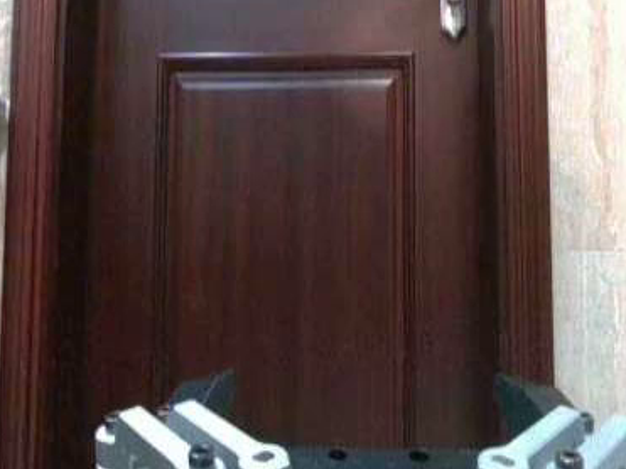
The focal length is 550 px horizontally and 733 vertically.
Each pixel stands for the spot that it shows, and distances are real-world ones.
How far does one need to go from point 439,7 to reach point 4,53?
2.319ft

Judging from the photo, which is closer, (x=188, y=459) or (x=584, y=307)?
(x=188, y=459)

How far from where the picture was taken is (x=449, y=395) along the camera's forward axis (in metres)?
0.895

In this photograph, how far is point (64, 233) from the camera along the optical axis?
87.8cm

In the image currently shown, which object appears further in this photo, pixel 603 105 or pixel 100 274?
pixel 100 274

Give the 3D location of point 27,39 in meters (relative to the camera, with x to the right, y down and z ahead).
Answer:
(-0.438, -0.225, 0.853)

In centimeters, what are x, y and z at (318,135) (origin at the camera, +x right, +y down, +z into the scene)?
(0.9, -12.6, 93.1)

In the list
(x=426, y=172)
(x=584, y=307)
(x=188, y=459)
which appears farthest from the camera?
(x=426, y=172)

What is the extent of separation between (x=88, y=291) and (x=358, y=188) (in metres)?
0.470

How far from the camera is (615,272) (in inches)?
30.99

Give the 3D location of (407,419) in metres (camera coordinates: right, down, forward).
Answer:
(0.155, 0.226, 0.902)

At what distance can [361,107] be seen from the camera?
92.6 cm

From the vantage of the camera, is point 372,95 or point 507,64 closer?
point 507,64

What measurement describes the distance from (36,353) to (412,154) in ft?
2.047

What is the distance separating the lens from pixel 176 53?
95.4 centimetres

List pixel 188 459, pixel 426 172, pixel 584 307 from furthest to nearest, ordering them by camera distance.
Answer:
pixel 426 172
pixel 584 307
pixel 188 459

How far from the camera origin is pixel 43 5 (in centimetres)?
85.6

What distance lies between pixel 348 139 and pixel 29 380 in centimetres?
55.9

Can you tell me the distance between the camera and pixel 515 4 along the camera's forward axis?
0.800m

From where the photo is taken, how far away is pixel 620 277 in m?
0.786

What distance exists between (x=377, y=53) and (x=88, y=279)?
564 mm

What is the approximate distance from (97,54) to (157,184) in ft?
0.658

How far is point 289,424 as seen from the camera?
0.921m
